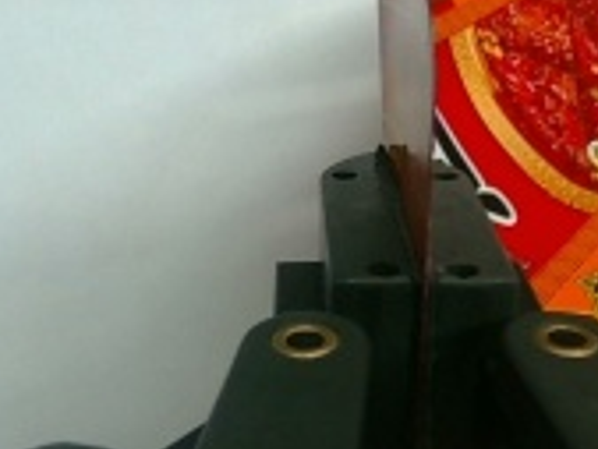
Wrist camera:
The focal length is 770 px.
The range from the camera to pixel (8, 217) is one hundred forty-six millimetres.
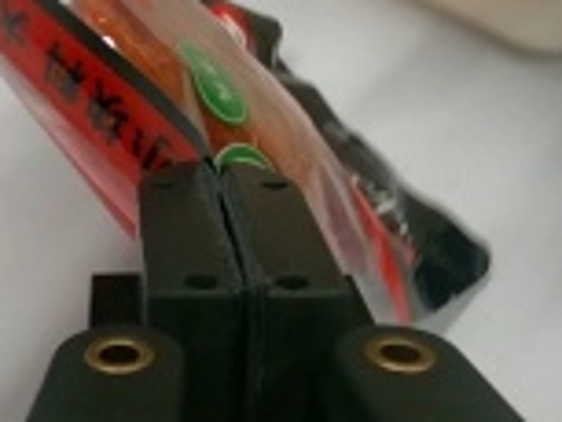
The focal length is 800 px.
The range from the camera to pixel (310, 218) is ninety-nine millimetres.
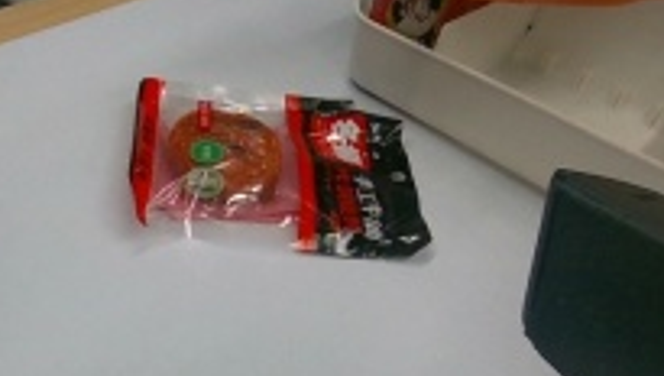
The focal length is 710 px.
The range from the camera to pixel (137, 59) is four hundred forty-nine millimetres.
